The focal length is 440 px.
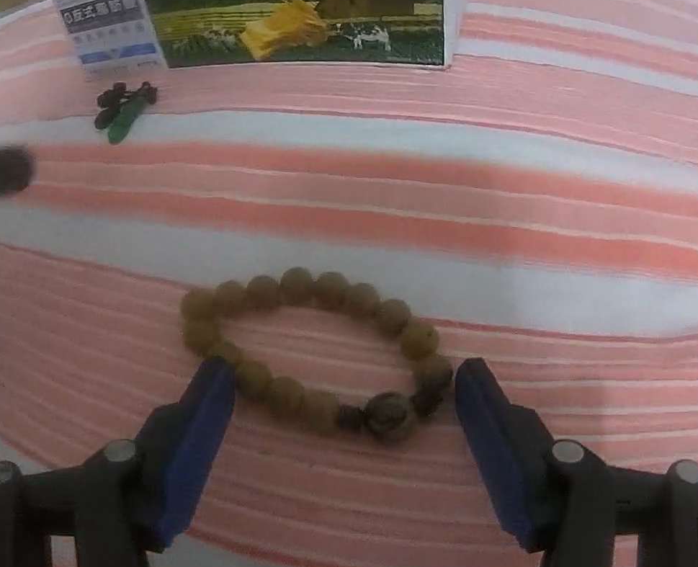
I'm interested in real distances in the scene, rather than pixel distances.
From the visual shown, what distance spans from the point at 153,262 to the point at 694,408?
0.206 m

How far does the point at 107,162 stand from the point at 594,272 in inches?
9.34

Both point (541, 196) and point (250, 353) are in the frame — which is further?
point (541, 196)

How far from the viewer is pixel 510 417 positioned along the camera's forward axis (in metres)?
0.090

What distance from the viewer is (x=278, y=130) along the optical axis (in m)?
0.206

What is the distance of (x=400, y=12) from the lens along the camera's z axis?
0.205 meters

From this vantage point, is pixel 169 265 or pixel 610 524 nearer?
pixel 610 524

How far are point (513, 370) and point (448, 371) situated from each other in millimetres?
22

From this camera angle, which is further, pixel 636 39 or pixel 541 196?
pixel 636 39

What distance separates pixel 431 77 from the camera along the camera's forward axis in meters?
0.226

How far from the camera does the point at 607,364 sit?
124mm

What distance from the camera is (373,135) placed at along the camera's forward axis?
0.651 ft

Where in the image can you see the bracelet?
[315,353]

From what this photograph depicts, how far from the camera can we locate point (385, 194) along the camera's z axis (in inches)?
6.89

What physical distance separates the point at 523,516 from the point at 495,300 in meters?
0.087

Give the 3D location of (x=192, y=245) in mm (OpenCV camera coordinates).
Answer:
(-62, -14, 167)

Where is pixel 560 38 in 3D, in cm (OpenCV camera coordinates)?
(15.6, -17.4, 25.8)

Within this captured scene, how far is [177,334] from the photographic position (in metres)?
0.144
